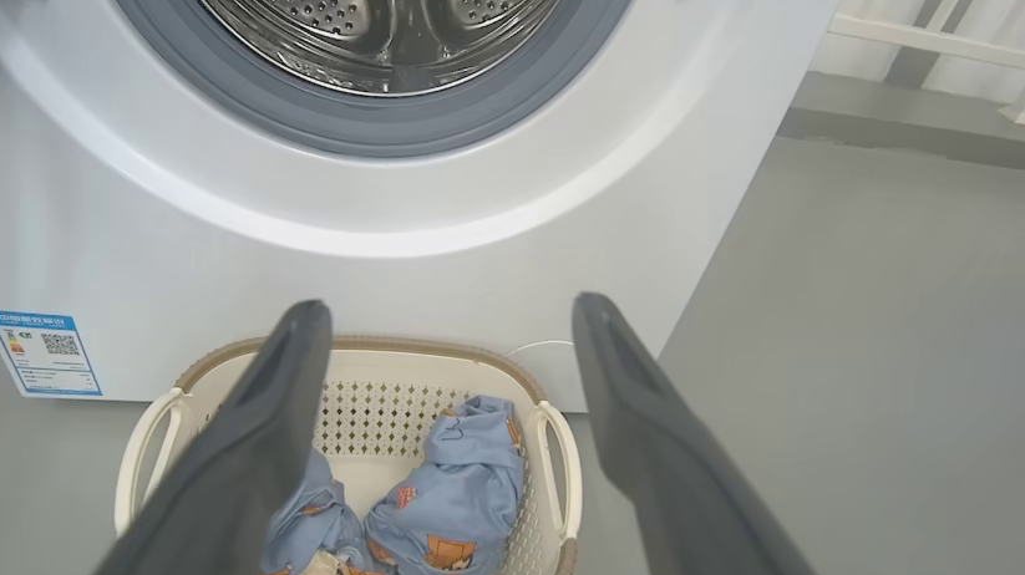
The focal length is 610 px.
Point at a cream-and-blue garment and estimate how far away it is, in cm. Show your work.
Position in the image: (444, 515)
Edges: (415, 469), (507, 537)
Size in pixels = √((507 − 415)² + (537 − 469)²) = 114 px
Real size ≈ 8.2 cm
Depth = focal length × real size / size in pixels = 610 × 8.2 / 114 = 43.9 cm
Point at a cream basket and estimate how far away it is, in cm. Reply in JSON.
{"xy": [399, 378], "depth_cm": 51.9}
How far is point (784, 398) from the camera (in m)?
0.687
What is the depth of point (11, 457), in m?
0.507
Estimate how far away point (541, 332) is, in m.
0.531
